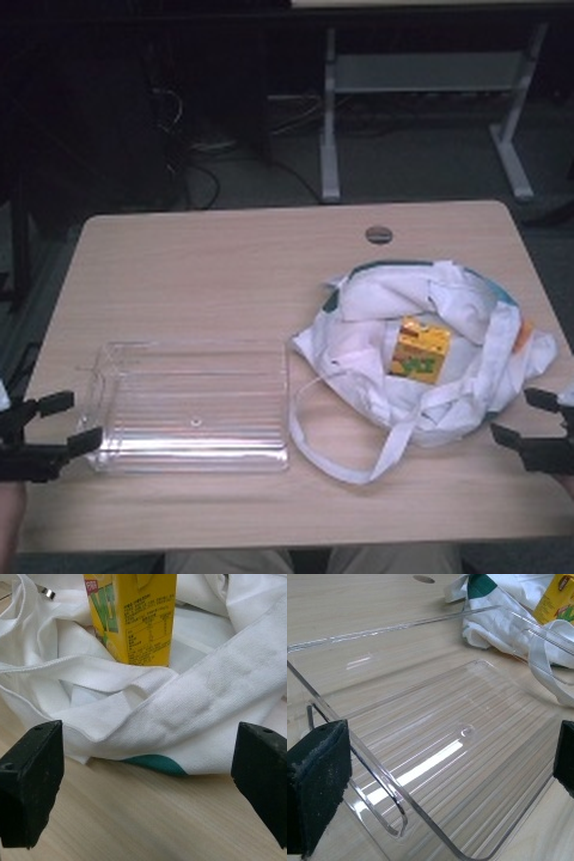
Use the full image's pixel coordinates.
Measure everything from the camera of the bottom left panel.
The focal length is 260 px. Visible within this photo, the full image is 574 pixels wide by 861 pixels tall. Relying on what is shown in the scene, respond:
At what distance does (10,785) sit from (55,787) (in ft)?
0.084

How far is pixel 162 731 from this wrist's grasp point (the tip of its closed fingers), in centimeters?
4.0

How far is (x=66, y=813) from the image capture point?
15.5 cm

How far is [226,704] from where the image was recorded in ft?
0.503

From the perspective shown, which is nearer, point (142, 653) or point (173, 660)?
point (142, 653)

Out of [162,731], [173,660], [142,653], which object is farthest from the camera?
[173,660]

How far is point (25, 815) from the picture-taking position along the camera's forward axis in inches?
2.57

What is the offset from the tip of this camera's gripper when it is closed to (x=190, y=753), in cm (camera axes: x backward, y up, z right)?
(-4.6, -1.5, 2.8)

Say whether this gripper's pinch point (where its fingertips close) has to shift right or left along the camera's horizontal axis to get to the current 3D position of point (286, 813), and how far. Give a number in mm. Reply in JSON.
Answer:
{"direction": "right", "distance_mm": 39}

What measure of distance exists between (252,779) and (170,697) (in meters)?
0.072

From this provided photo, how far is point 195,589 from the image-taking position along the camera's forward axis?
0.872 ft

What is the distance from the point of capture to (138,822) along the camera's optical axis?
6.07 inches

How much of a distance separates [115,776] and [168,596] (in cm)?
12.3

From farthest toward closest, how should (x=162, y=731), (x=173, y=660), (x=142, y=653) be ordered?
(x=173, y=660), (x=142, y=653), (x=162, y=731)

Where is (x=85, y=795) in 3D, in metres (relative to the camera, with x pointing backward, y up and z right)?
(-0.162, -0.050, -0.037)

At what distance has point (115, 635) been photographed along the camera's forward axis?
188 millimetres

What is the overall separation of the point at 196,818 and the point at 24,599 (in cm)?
19.7

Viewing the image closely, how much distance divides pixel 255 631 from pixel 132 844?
142mm

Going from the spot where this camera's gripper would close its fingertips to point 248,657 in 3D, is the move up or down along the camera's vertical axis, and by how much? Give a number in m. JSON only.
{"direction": "up", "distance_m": 0.041}

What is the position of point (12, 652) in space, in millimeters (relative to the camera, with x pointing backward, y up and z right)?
(-187, 49, -98)

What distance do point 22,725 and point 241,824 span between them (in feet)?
0.535

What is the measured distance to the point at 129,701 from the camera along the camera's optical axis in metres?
0.159

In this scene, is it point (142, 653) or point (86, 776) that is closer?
point (86, 776)

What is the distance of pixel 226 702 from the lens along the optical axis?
15.3cm

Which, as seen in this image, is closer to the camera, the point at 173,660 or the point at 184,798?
the point at 184,798

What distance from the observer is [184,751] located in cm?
16.0

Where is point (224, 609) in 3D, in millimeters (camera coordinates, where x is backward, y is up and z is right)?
(-268, 109, 81)
